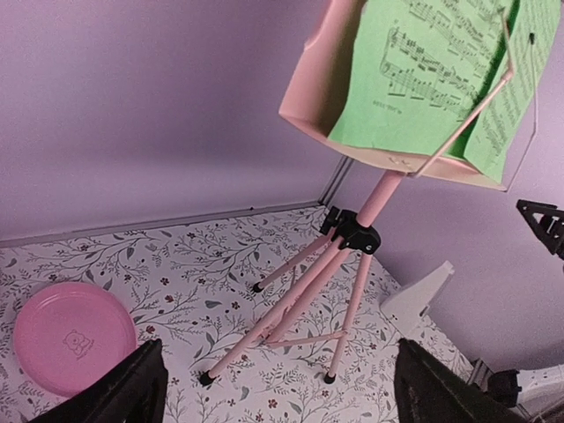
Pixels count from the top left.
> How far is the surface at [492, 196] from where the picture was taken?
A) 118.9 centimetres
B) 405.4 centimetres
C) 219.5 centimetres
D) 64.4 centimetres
D) 64.4 centimetres
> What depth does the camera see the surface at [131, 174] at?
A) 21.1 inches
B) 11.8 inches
A) 21.1 inches
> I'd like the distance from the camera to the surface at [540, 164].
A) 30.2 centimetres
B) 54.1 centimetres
B) 54.1 centimetres
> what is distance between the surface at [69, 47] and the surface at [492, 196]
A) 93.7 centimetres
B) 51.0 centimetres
A) 93.7 centimetres
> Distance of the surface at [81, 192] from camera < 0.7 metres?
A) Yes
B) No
A) Yes
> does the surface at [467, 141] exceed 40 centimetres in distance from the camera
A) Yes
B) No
B) No
